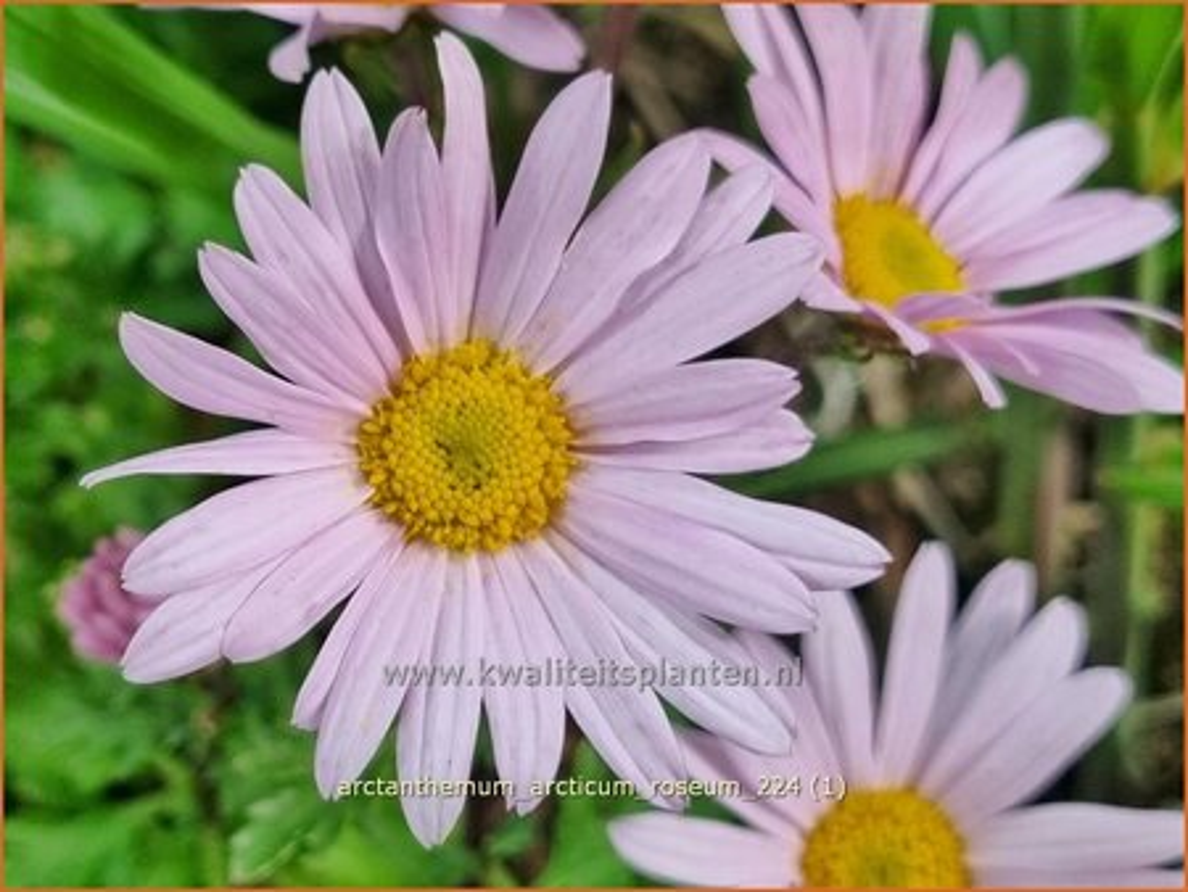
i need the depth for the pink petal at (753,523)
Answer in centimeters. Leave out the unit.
17.8

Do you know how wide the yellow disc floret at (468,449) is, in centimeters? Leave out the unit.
1.5

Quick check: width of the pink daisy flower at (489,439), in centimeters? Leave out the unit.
5.4

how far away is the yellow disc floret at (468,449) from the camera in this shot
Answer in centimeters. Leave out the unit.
18.0

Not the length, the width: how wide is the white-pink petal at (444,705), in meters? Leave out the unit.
0.005

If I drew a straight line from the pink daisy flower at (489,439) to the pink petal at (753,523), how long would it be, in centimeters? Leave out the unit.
1.9

